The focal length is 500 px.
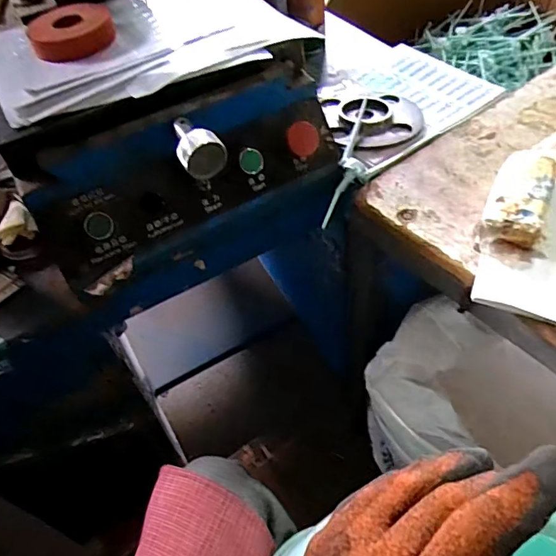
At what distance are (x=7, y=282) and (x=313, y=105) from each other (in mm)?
416

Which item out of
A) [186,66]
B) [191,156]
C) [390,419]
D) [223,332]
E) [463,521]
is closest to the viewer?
[463,521]

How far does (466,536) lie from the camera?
0.169 meters

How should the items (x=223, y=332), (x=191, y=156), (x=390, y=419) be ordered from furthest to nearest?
(x=223, y=332)
(x=390, y=419)
(x=191, y=156)

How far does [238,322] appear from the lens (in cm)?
119.5

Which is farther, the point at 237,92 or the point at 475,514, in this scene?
the point at 237,92

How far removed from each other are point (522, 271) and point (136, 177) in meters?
0.400

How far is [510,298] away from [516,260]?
0.047 m

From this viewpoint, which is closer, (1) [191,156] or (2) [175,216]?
(1) [191,156]

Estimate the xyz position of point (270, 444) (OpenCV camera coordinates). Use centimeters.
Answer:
(-1.5, 32.3, 97.5)

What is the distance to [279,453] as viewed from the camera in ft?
3.161

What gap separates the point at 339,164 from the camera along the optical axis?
61.4cm

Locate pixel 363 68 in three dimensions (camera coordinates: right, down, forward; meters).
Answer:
(0.141, -0.344, 0.819)

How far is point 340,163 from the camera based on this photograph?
1.994ft

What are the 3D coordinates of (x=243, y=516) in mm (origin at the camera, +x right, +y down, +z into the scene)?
(-30, 212, 446)

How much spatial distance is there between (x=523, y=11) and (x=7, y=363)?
4.262 feet

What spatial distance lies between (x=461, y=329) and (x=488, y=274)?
0.159 meters

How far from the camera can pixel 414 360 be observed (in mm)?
608

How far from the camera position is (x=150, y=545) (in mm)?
445

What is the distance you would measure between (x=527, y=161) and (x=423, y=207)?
0.398ft

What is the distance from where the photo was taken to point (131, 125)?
0.525m

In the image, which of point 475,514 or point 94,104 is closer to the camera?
point 475,514

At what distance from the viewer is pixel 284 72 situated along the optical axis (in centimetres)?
57.9
